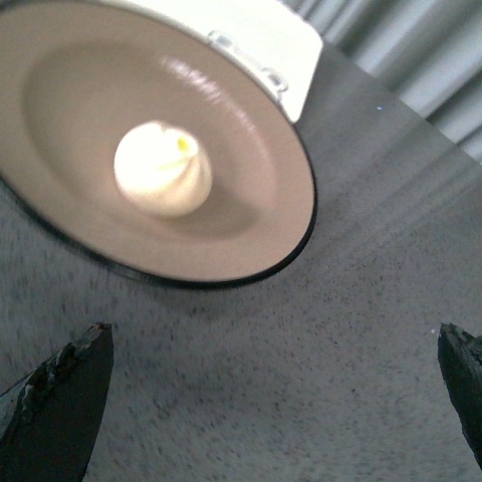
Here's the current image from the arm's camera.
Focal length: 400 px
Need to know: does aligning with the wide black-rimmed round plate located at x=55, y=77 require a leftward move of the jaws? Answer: yes
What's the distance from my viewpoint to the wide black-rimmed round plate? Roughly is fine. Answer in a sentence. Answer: The depth is 0.24 m.
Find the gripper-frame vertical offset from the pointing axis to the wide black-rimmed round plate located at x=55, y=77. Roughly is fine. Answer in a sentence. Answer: It's 0.04 m up.
